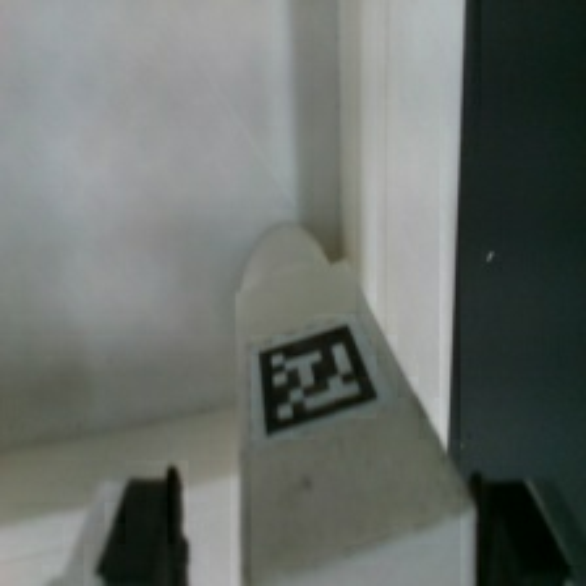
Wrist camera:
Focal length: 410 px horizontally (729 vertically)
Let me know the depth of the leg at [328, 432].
Maybe 6.9 centimetres.

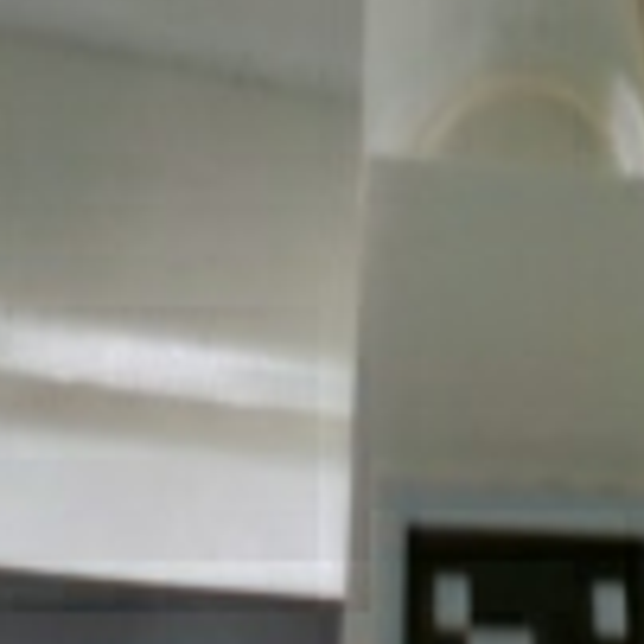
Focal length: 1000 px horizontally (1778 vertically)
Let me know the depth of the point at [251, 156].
Maybe 13.7 centimetres.

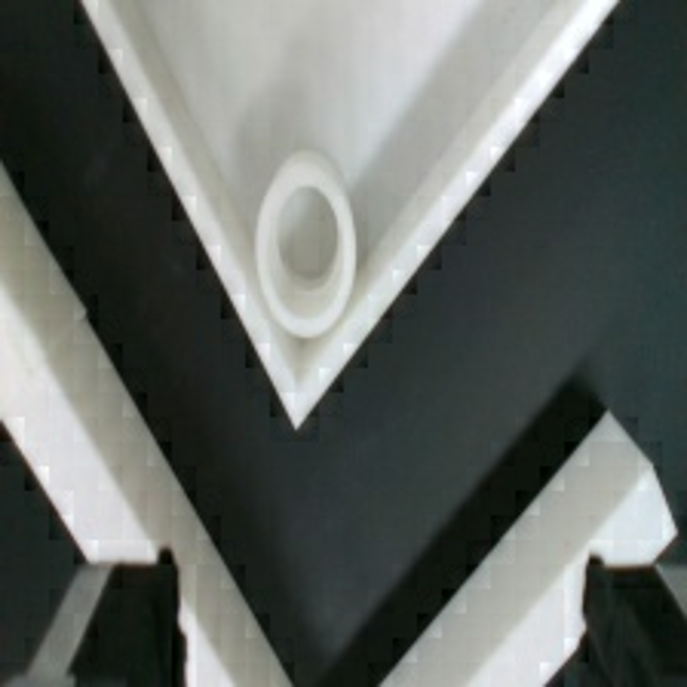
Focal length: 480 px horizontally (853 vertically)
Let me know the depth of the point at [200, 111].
Maybe 18.7 centimetres.

